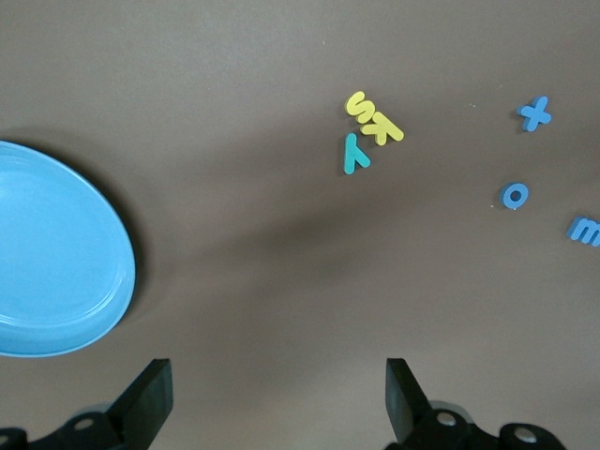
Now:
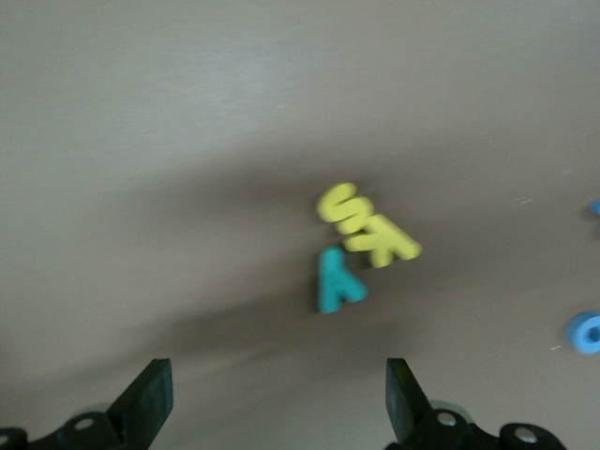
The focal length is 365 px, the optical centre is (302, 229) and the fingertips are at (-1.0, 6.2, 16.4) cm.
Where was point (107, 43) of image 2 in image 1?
out of view
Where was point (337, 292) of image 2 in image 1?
[354, 159]
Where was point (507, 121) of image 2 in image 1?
[462, 52]
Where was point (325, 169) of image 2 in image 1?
[349, 82]
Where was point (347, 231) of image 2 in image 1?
[361, 121]
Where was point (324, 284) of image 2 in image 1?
[347, 155]
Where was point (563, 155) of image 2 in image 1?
[498, 75]
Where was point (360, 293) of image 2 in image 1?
[368, 161]
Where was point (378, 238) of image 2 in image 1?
[378, 127]
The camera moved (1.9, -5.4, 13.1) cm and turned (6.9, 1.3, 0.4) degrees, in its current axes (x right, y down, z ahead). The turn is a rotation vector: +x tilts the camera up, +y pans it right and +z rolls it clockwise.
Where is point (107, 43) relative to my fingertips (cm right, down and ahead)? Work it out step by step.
Same point in image 1: out of view, so can't triangulate
Estimated depth ≈ 15.6 cm
Right of the camera ≈ -8.5 cm
Down from the camera ≈ -8.0 cm
From the fingertips = (right, down, depth) − fingertips = (-8.5, -8.0, 15.6) − (-1.0, 6.2, 16.4) = (-7.5, -14.2, -0.8) cm
Would closing now pinch that exact spot? no
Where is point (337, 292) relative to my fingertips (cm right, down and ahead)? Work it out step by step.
Same point in image 1: (354, 159)
Lens distortion: small
With the camera's turn undone = (354, 159) rotated by (-6.9, -1.3, -0.4) degrees = (344, 204)
Parallax in y = 204 − 292 = -88 px
Pixels from centre = 204 − 229 = -25 px
Depth = (focal length × move down − pixels from centre × move ahead) / parallax = (365 × (-5.4) − (-25) × 13.1) / (-88) = (-1971 − (-327.5)) / (-88) = -1643.5 / (-88) = 18.7 cm
Right of the camera = (x − centre x) × depth / focal length = (337 − 302) × 18.7 / 365 = 1.8 cm
Down from the camera = (y − centre y) × depth / focal length = (292 − 229) × 18.7 / 365 = 3.2 cm
From the fingertips = (right, down, depth) − fingertips = (1.8, 3.2, 18.7) − (-1.0, 6.2, 16.4) = (2.8, -3.0, 2.3) cm
Would closing now pinch that exact spot? no
